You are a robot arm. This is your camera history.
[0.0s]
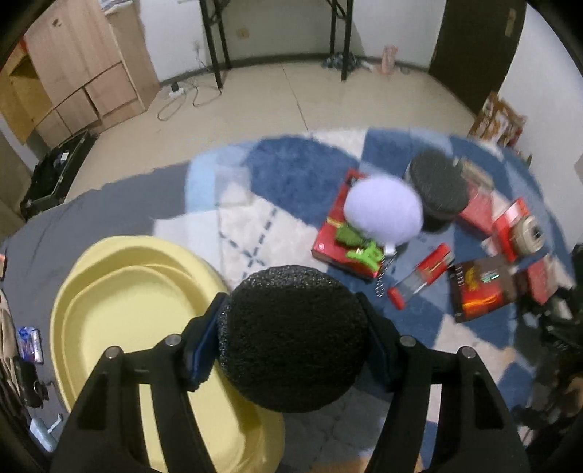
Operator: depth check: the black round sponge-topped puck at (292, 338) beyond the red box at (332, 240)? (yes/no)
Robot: No.
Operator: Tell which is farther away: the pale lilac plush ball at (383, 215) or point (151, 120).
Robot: My answer is point (151, 120).
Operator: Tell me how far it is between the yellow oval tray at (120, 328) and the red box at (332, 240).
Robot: ~20.7 centimetres
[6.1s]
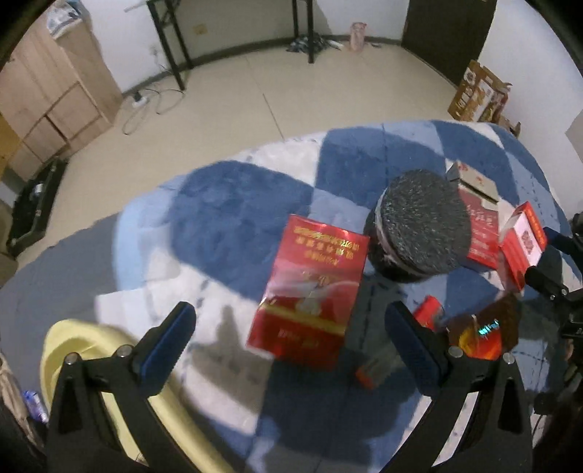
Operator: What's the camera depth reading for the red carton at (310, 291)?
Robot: 12.1 centimetres.
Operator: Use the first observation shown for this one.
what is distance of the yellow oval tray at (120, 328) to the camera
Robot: I'd say 15.4 centimetres.
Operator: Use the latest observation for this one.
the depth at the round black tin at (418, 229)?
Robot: The round black tin at (418, 229) sits about 10.4 centimetres away.
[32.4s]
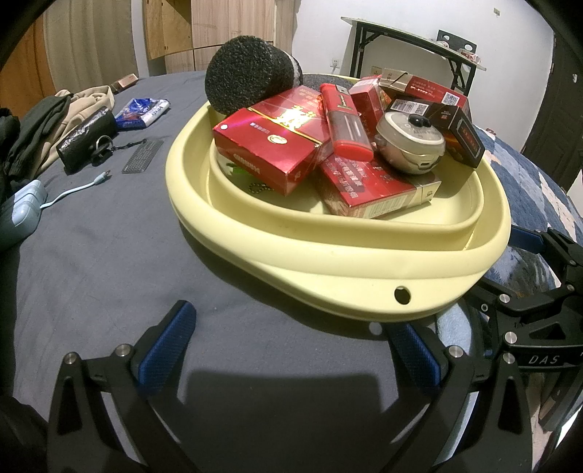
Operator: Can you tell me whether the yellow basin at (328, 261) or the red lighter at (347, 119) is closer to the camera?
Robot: The yellow basin is the nearer one.
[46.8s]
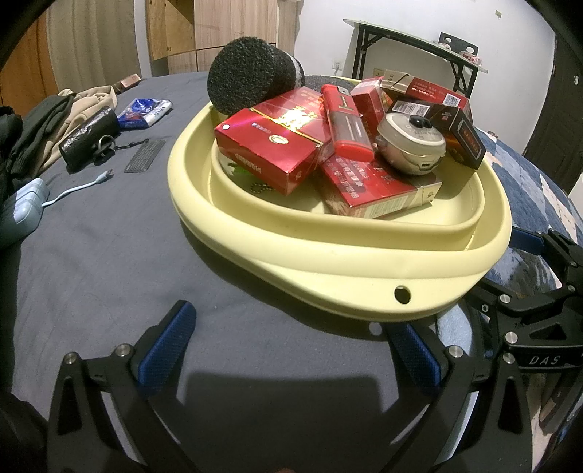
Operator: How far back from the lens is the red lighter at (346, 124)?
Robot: Roughly 9.9 centimetres.
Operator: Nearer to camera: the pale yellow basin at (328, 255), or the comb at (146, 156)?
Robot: Pretty sure it's the pale yellow basin.
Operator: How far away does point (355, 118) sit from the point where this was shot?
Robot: Estimated at 10.4 centimetres.
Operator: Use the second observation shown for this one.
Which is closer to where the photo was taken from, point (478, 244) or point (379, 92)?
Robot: Pretty sure it's point (478, 244).
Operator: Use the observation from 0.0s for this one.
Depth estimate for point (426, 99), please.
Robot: Point (426, 99) sits about 105.6 centimetres away.
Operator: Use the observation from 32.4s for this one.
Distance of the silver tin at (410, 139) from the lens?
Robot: The camera is 10.1 centimetres from the silver tin at (410, 139).
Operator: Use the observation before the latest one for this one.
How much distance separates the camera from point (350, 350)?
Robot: About 8.9 centimetres from the camera.
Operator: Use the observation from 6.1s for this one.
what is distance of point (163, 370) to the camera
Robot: Depth: 6.5 centimetres.
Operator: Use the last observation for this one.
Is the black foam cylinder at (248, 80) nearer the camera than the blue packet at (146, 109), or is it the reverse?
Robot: That's the black foam cylinder.
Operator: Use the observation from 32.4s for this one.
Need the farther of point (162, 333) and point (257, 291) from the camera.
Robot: That would be point (257, 291).
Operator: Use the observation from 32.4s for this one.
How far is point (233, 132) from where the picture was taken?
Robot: I'd estimate 9.9 centimetres.
